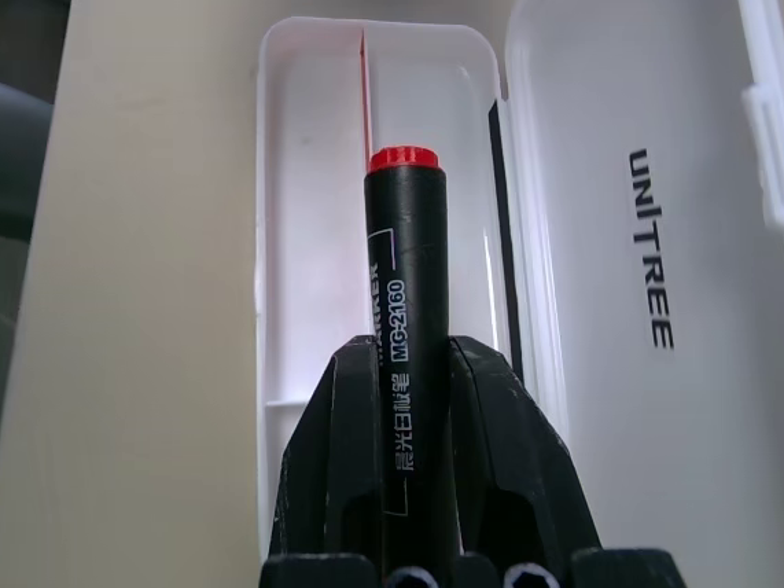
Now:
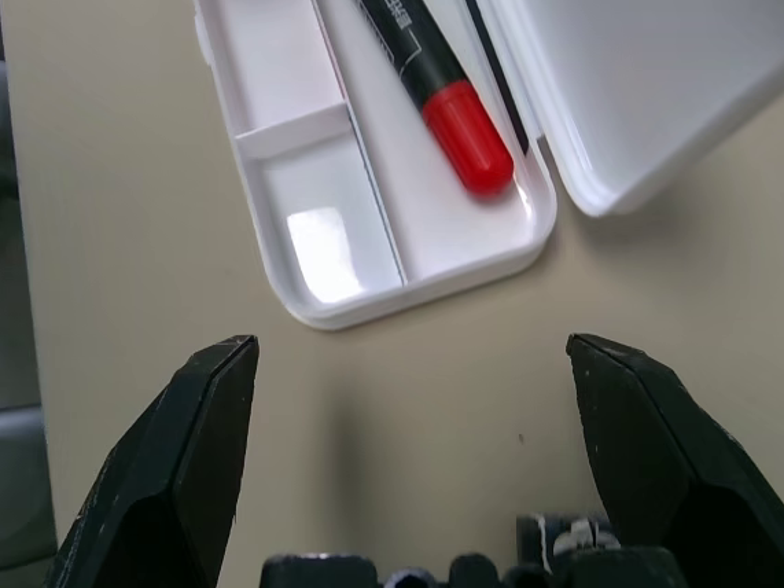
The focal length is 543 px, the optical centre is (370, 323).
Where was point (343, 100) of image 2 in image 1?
hidden
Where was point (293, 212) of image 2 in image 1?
hidden
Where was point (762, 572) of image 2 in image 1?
on the gripper
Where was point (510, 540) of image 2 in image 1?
out of view
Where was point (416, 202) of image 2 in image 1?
hidden
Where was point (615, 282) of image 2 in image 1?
out of view
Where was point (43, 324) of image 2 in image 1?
out of view
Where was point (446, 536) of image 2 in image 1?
out of view
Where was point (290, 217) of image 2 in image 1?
hidden
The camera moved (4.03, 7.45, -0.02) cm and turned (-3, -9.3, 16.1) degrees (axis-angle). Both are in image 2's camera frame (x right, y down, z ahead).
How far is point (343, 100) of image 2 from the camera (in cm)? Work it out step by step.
Match in image 1: hidden, so can't triangulate
Depth by eye ≈ 16.5 cm
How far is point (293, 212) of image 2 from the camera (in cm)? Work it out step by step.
Match in image 1: hidden, so can't triangulate
Depth by eye ≈ 17.0 cm
